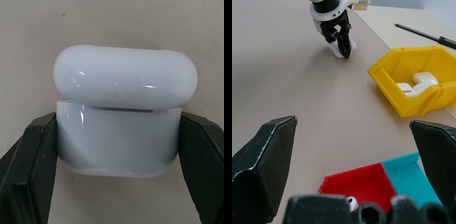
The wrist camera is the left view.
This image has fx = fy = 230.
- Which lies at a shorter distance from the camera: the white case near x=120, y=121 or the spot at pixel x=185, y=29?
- the white case near x=120, y=121
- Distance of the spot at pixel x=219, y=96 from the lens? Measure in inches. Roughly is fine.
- 4 inches
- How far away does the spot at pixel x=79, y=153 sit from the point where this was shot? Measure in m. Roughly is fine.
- 0.08 metres
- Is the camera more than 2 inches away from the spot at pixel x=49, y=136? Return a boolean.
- true
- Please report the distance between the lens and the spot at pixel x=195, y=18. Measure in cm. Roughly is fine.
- 10 centimetres
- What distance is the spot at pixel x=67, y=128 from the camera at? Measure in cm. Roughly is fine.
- 8 centimetres
